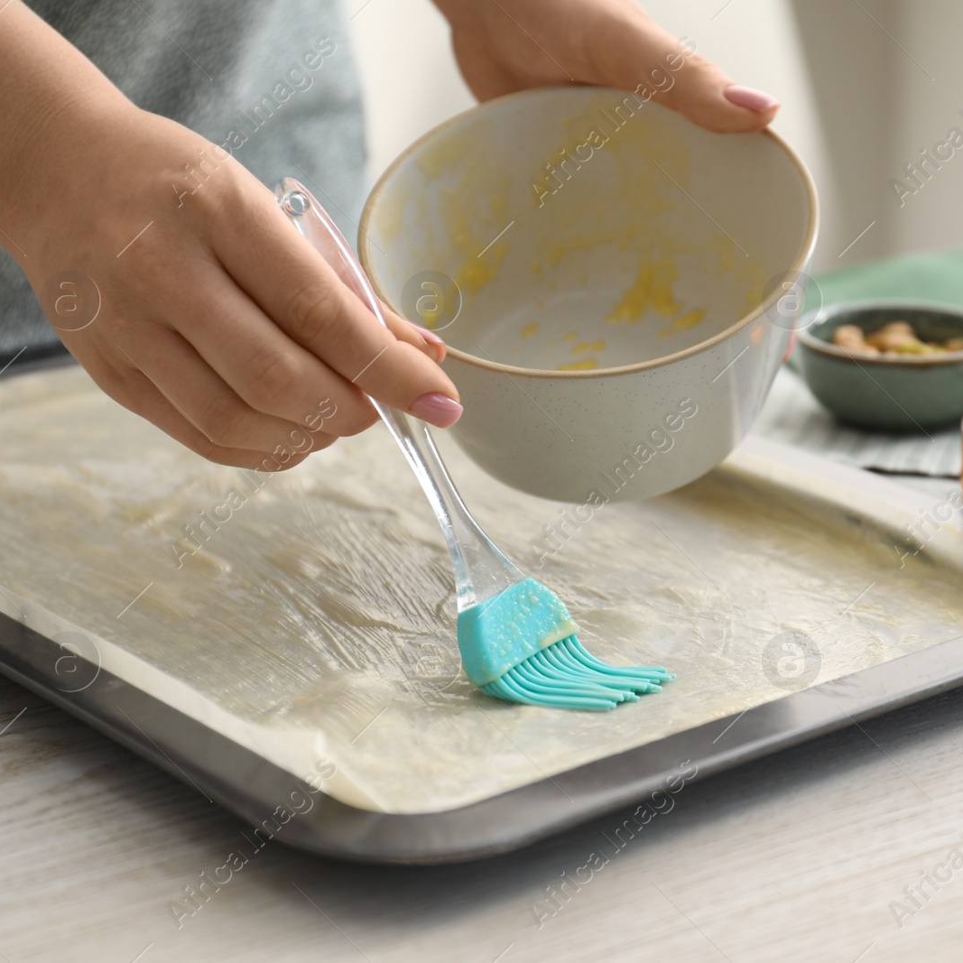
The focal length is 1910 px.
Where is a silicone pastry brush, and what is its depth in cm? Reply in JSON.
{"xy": [488, 580], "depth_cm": 55.8}
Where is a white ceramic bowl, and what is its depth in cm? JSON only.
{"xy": [597, 282], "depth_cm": 64.9}
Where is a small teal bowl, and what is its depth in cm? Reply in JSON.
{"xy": [895, 375], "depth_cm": 72.6}
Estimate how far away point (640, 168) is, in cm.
62.7
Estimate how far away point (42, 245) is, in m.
0.524
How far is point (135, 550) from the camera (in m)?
0.632
